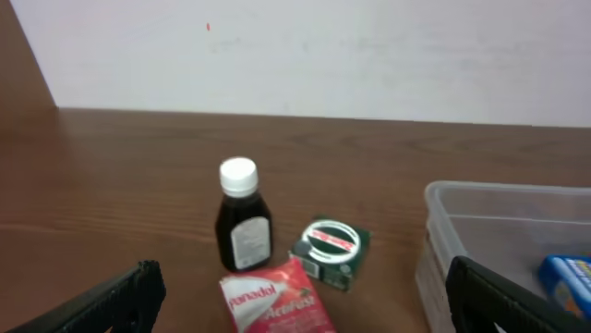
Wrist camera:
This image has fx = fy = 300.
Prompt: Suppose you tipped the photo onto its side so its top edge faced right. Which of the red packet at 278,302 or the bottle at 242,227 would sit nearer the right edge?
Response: the bottle

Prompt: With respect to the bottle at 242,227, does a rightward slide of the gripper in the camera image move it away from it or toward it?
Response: away from it

